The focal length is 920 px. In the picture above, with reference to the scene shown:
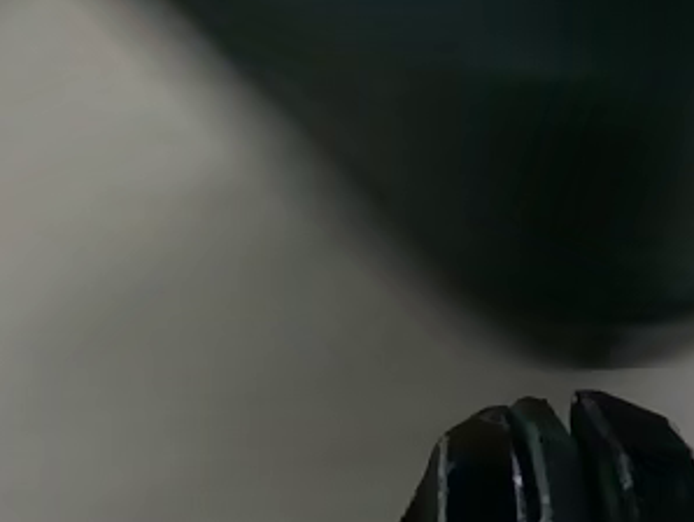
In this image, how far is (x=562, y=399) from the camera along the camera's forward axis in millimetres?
92

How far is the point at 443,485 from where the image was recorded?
7.2 cm

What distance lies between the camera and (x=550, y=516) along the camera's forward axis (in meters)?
0.069

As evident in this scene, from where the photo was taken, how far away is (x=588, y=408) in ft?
0.264

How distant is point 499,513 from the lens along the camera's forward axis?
0.226ft
